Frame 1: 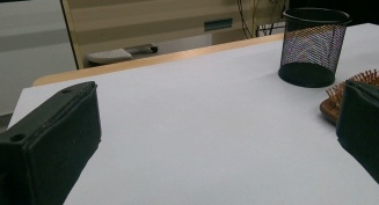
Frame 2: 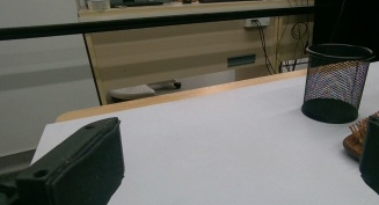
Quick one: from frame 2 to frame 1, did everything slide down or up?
Up.
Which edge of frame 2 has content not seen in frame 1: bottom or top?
Top.
